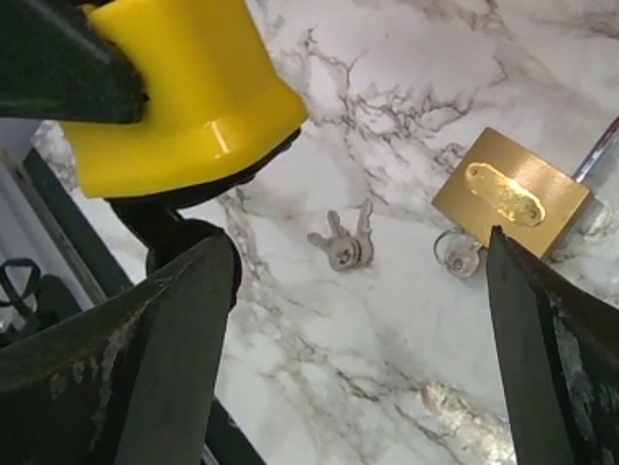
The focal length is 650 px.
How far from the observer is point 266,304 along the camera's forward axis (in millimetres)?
402

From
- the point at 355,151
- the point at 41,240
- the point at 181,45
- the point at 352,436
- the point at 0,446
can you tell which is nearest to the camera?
the point at 0,446

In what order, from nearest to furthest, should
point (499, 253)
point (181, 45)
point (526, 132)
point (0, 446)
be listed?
point (0, 446) → point (181, 45) → point (499, 253) → point (526, 132)

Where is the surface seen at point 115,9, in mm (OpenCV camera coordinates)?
(-31, -36, 105)

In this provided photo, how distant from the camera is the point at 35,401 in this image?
0.073 metres

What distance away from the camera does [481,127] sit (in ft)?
1.113

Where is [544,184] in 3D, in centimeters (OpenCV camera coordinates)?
(11.1, -2.2, 29.4)

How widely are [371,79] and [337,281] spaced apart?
0.417ft

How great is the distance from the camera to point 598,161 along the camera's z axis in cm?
28.7

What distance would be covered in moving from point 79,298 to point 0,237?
0.501 ft

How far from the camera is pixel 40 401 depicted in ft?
0.243

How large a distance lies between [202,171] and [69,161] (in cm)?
50.8

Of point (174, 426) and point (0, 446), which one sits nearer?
point (0, 446)

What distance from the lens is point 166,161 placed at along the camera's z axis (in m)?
0.117

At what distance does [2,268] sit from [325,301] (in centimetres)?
28.5

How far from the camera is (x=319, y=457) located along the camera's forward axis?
1.156ft

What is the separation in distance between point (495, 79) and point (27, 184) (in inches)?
18.02

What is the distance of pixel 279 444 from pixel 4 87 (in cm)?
29.1

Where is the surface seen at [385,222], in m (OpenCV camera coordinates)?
(0.043, -0.006, 0.364)

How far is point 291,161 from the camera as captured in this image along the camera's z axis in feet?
1.378

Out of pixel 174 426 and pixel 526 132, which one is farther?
pixel 526 132

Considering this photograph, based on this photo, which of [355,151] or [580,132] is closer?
[580,132]

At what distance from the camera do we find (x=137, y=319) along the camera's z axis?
0.335ft
